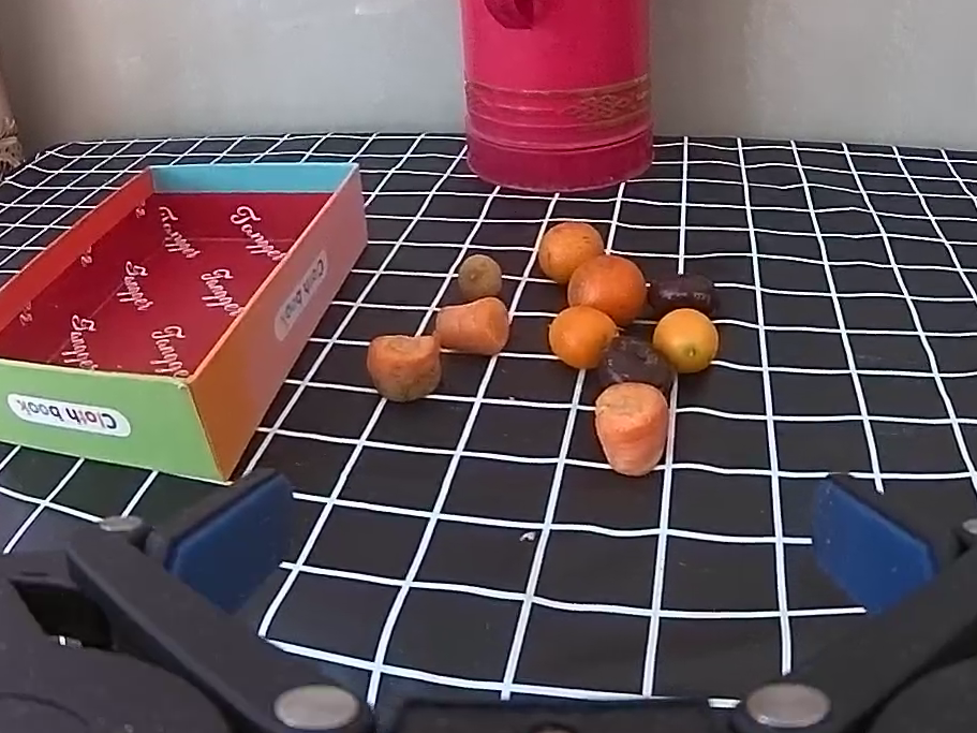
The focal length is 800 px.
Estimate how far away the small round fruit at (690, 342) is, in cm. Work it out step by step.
True size ≈ 3.1 cm
Edges: (666, 315), (710, 364)
Size in the image = √((710 − 666)² + (364 − 315)²) = 66 px
Depth = focal length × true size ÷ size in the image = 800 × 3.1 ÷ 66 = 37.6 cm
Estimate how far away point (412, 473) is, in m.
0.328
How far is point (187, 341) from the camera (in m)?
0.413
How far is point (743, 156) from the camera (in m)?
0.622
